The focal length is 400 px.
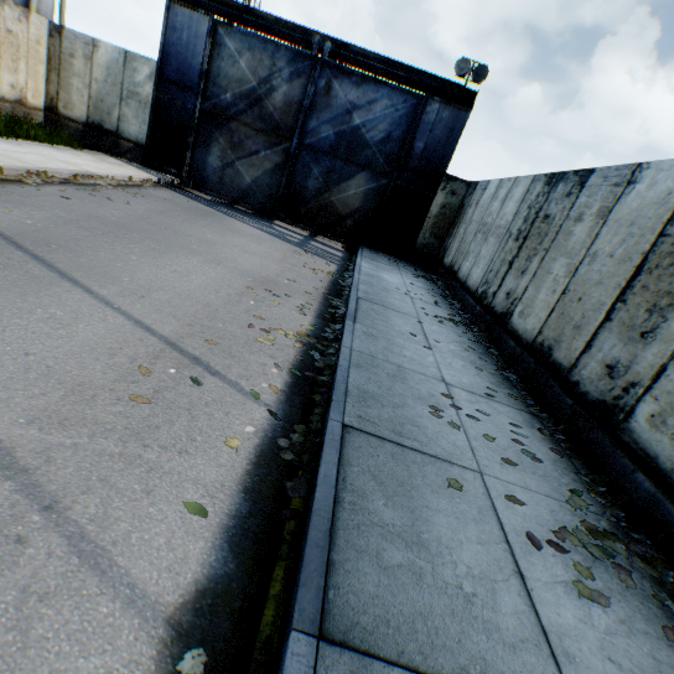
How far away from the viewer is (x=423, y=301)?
9.91 meters

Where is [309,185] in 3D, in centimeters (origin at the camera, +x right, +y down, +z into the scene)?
(-112, -582, 1541)

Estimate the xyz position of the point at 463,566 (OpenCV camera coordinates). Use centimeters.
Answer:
(81, 148, 256)

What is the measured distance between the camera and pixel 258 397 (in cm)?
386

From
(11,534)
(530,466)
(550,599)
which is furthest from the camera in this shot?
(530,466)

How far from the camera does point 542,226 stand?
7908 millimetres

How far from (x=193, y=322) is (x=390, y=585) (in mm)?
3725

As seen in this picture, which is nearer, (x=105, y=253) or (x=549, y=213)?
(x=105, y=253)

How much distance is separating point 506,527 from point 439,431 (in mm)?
1158

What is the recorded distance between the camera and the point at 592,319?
5.43 meters

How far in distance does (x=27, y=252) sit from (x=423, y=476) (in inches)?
220

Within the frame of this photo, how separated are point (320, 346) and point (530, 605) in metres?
3.76

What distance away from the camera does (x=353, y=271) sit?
10922 mm

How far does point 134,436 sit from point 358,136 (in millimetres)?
14524

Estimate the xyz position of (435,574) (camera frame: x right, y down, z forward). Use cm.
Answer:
(60, 145, 242)

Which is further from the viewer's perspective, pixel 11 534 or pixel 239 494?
pixel 239 494

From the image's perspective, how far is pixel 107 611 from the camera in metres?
1.77

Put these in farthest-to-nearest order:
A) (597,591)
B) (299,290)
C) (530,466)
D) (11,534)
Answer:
(299,290) > (530,466) > (597,591) > (11,534)

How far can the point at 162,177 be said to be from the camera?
1437 cm

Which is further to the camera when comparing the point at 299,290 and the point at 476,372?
the point at 299,290

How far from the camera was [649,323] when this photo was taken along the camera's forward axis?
449 cm

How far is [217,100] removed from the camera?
14657mm

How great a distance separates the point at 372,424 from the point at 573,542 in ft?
5.91
